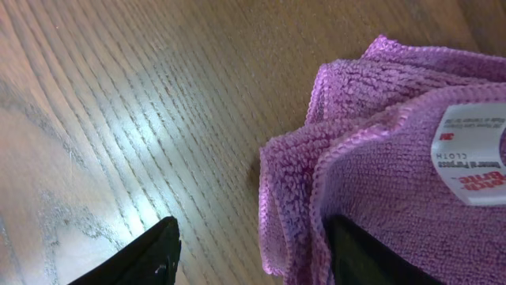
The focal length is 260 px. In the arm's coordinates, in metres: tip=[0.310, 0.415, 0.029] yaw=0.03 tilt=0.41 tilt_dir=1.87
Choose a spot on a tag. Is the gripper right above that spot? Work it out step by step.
Tag: at (466, 142)
Spot straight below the gripper: (259, 206)
Offset right in the picture ≈ 0.078 m
Offset up in the picture ≈ 0.035 m
Picture right, in the arm's axes = (cos(yaw), sin(yaw)) = (cos(0.03), sin(0.03)) = (1.000, 0.030)
Picture up, in the arm's axes = (-sin(yaw), cos(yaw)) = (-0.030, 1.000)
Move = offset right * picture right + offset up * picture up = 0.078 * (1.000, 0.030) + 0.035 * (-0.030, 1.000) = (0.077, 0.037) m
Target = tip + move = (0.310, 0.415) + (0.077, 0.037) = (0.387, 0.452) m
Distance to move = sqrt(0.077^2 + 0.037^2) = 0.085 m
Lined up (within 0.02 m)? 0.085 >= 0.02, so no
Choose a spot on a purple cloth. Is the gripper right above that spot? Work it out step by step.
Purple cloth: at (349, 167)
Spot straight below the gripper: (259, 206)
Offset right in the picture ≈ 0.037 m
Offset up in the picture ≈ 0.025 m
Picture right, in the arm's axes = (cos(yaw), sin(yaw)) = (cos(0.03), sin(0.03)) = (1.000, 0.030)
Picture up, in the arm's axes = (-sin(yaw), cos(yaw)) = (-0.030, 1.000)
Move = offset right * picture right + offset up * picture up = 0.037 * (1.000, 0.030) + 0.025 * (-0.030, 1.000) = (0.036, 0.026) m
Target = tip + move = (0.310, 0.415) + (0.036, 0.026) = (0.346, 0.441) m
Distance to move = sqrt(0.036^2 + 0.026^2) = 0.044 m
Lined up (within 0.02 m)? 0.044 >= 0.02, so no
